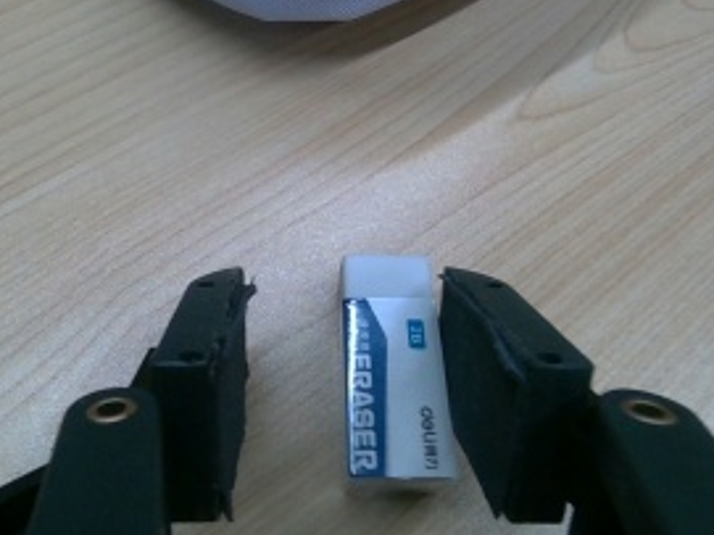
**Question:** Let me know the depth of the point at (191,214). (in centimetres) Tell me briefly.
**Answer:** Somewhere near 12.7 cm.

**Question:** Let me know the depth of the eraser at pixel (396,372). (in centimetres) Tell me briefly.
**Answer:** Somewhere near 9.0 cm.

**Question:** Let me know the depth of the point at (101,222). (in centimetres) Tell me briefly.
**Answer:** Somewhere near 12.2 cm.

**Question:** Let me know the depth of the point at (312,446). (in centimetres) Tell me briefly.
**Answer:** Somewhere near 10.4 cm.

**Question:** Let me know the depth of the point at (225,83). (in centimetres) Tell me briefly.
**Answer:** Somewhere near 14.9 cm.

**Question:** Let me know the depth of the point at (544,420). (in centimetres) Tell me briefly.
**Answer:** Somewhere near 7.2 cm.

**Question:** what depth is the point at (238,420) at
(in centimetres) Tell me briefly.
**Answer:** Close to 8.1 cm.

